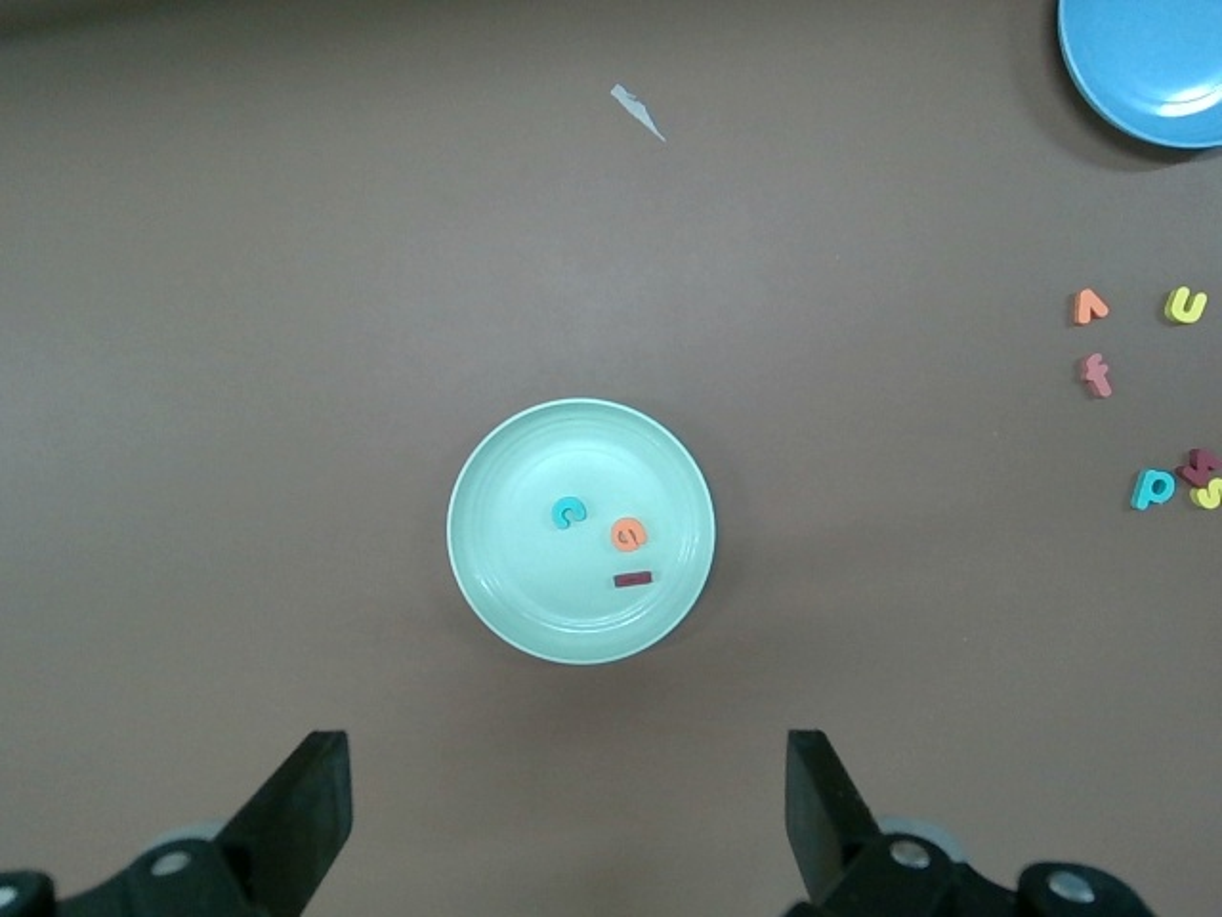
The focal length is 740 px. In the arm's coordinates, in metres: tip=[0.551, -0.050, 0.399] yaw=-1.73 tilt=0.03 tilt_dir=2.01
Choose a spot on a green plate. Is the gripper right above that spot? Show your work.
Green plate: pixel (579, 501)
Spot straight below the gripper: (615, 495)
Offset right in the image ≈ -0.028 m
Offset up in the image ≈ -0.004 m
Image right, in the arm's axes = (cos(yaw), sin(yaw)) = (cos(-1.73), sin(-1.73)) = (-0.159, -0.987)
Image up, in the arm's axes = (-sin(yaw), cos(yaw)) = (0.987, -0.159)
Move = offset right · image right + offset up · image up = -0.028 · (-0.159, -0.987) + (-0.004) · (0.987, -0.159) = (0.001, 0.028) m
New position = tip + move = (0.551, -0.050) + (0.001, 0.028) = (0.552, -0.022) m
Length of the move = √(0.001² + 0.028²) = 0.028 m
Lined up (within 0.02 m)? 0.028 ≥ 0.02, so no
